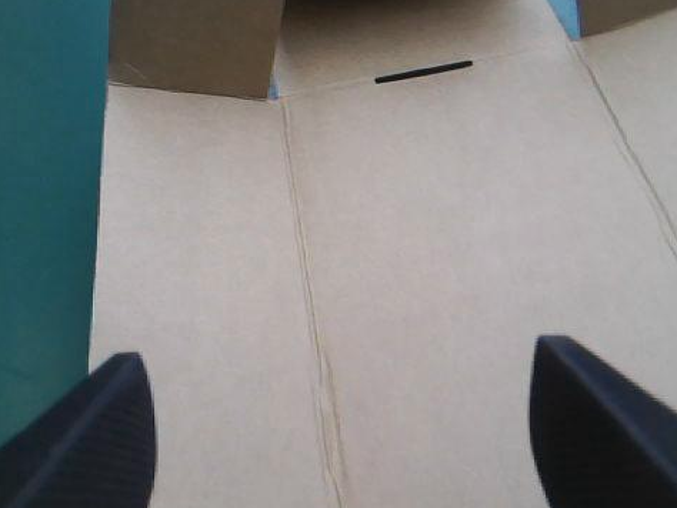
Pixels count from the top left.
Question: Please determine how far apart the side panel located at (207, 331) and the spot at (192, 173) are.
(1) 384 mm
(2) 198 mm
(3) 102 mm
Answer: (3)

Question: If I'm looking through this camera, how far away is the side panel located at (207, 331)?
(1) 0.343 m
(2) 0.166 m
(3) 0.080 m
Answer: (1)

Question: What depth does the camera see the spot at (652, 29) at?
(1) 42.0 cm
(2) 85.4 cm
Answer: (1)

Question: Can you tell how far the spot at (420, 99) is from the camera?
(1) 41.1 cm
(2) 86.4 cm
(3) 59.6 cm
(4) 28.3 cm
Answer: (1)

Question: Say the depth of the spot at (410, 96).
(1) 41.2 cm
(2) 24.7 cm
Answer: (1)

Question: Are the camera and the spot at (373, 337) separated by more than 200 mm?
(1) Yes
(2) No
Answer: (1)

